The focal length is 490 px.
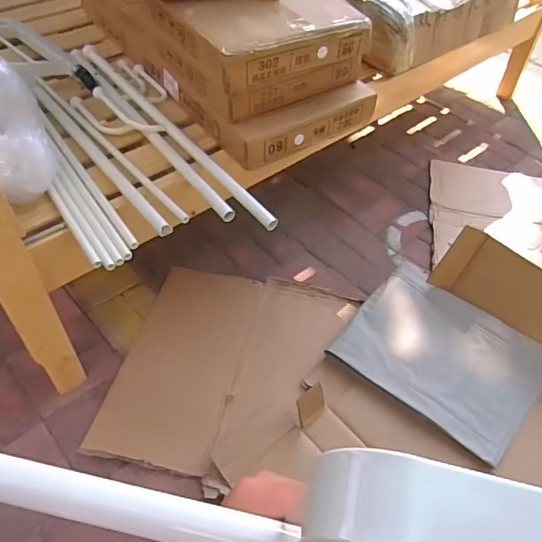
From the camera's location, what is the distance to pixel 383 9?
126.2 cm

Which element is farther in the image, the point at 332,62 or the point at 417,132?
the point at 417,132

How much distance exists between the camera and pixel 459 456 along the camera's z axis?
1059 mm

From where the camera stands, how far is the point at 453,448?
3.501 ft

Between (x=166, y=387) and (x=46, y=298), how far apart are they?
32.9 centimetres

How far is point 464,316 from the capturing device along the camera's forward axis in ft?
4.12

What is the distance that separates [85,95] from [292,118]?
518 mm

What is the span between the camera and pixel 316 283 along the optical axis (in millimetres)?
1400

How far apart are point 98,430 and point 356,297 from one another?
0.72 metres

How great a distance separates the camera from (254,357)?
47.57 inches

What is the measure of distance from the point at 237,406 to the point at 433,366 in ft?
1.55

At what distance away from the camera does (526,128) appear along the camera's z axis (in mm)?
2050

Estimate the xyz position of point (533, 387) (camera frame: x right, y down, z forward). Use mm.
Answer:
(595, 263, 1104)

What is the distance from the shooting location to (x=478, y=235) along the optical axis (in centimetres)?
123.2

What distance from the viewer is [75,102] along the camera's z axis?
1.17m

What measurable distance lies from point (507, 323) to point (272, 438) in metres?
0.67

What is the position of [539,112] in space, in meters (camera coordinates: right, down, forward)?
(1.204, -0.709, 2.137)

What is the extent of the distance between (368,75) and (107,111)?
741 mm

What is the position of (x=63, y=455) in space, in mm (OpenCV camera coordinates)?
(-444, 397, 1093)

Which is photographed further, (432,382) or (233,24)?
(432,382)

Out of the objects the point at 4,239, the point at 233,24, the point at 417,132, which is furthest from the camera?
the point at 417,132

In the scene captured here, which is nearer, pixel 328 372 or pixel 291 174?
pixel 328 372

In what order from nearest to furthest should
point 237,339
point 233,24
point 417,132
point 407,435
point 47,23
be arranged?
point 233,24, point 407,435, point 237,339, point 47,23, point 417,132
